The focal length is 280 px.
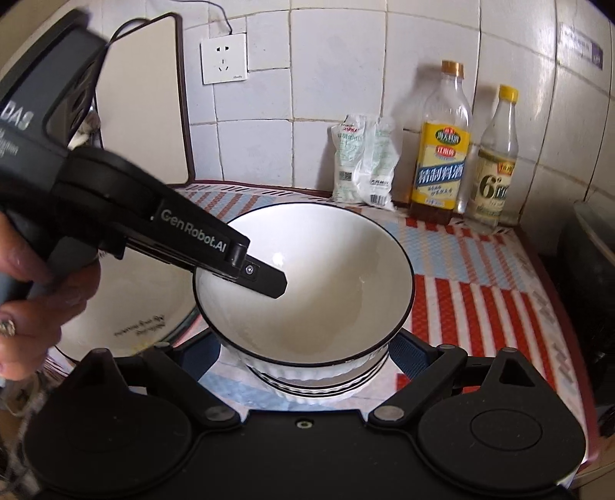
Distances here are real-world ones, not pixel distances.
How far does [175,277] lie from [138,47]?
48.5cm

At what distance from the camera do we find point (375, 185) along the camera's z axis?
17.00 inches

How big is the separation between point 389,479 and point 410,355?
71 millimetres

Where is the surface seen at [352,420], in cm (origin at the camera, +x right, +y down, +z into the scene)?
(1.1, 3.4, 5.6)

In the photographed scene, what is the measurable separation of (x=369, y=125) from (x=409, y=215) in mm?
163

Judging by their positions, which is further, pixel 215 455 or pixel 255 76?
pixel 255 76

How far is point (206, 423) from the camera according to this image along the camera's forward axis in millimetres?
53

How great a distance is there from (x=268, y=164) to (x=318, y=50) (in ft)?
0.77

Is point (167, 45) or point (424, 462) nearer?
point (424, 462)

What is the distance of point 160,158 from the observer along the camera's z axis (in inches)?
19.76

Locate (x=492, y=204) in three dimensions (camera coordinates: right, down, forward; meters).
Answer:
(0.298, -0.098, 0.374)

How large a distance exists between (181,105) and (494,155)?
0.54m

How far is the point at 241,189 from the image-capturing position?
51.9 cm

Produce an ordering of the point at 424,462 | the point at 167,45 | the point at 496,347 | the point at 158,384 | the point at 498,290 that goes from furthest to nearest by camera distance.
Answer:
the point at 167,45 > the point at 498,290 > the point at 496,347 > the point at 158,384 > the point at 424,462

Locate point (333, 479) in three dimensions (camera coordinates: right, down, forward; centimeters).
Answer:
(0.5, 3.7, 4.0)

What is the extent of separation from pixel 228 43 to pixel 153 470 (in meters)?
0.55

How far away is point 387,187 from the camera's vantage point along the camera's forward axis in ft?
1.42

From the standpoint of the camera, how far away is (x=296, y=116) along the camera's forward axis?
17.51 inches

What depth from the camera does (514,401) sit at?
0.168ft

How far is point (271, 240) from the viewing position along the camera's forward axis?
16.7 centimetres

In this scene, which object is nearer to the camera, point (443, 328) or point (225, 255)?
point (225, 255)

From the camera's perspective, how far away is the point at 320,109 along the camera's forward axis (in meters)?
0.43

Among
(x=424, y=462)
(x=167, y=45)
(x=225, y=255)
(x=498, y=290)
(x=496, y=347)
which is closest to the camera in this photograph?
(x=424, y=462)
